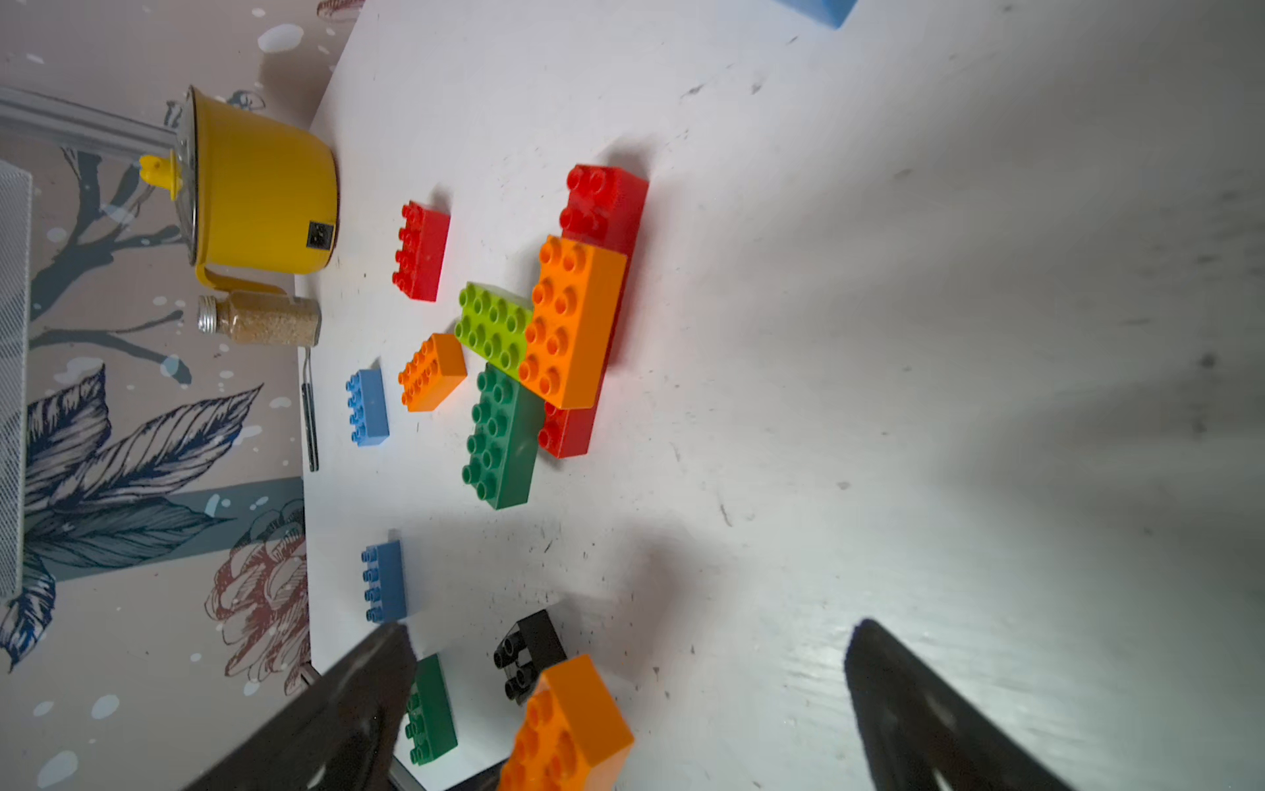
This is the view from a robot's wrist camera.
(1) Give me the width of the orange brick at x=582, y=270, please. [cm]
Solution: 3.5
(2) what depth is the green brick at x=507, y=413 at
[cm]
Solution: 21.5
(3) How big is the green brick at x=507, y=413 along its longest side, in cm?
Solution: 6.3
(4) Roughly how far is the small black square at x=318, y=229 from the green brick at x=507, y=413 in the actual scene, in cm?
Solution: 45.9
